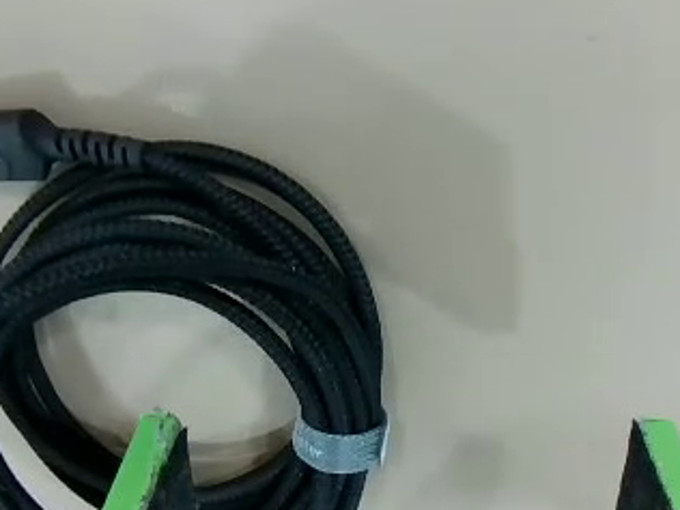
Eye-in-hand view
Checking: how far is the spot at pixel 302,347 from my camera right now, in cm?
I'd estimate 16.8 cm.
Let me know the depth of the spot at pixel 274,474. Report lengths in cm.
It's roughly 18.9 cm from the lens.
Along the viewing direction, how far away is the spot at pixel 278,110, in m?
Somewhere near 0.166 m.
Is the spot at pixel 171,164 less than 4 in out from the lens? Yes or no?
no
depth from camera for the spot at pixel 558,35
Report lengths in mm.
The depth is 155 mm.
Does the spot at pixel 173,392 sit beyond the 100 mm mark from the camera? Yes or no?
yes
